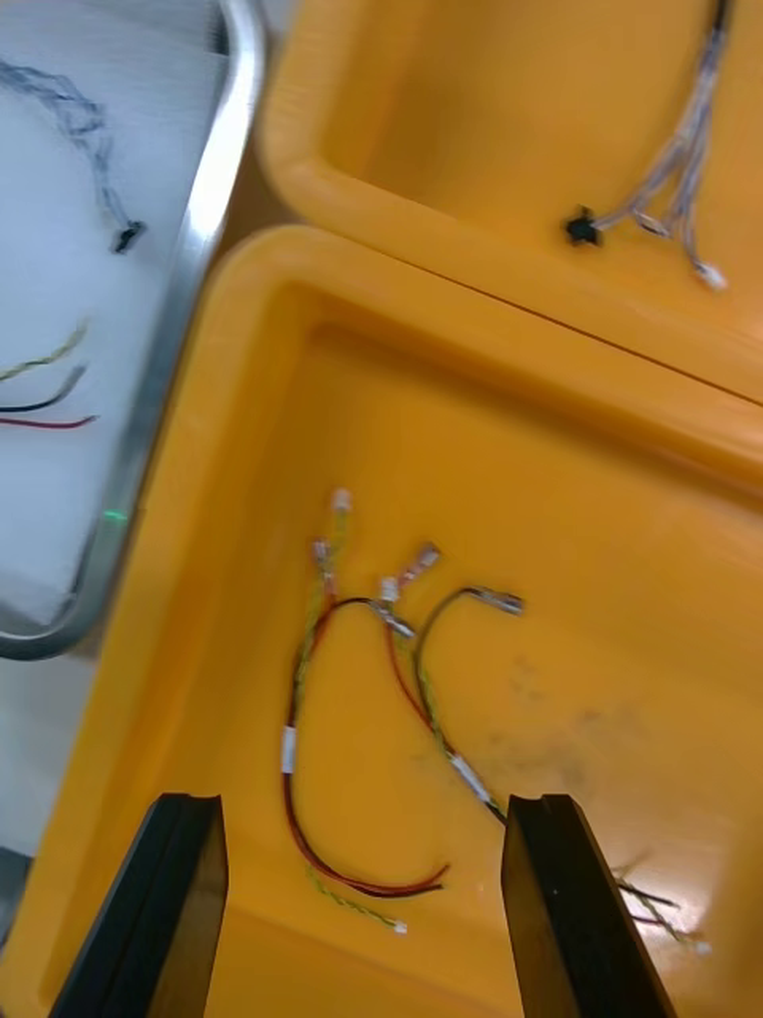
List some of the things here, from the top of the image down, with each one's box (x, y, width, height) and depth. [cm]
1. yellow plastic tray: [265, 0, 498, 401], 22.1 cm
2. metal tray: [0, 0, 265, 660], 19.2 cm
3. yellow plastic tray: [0, 227, 763, 791], 24.2 cm
4. red and black wire harness: [386, 587, 320, 363], 26.3 cm
5. red and black wire harness: [281, 595, 169, 304], 28.1 cm

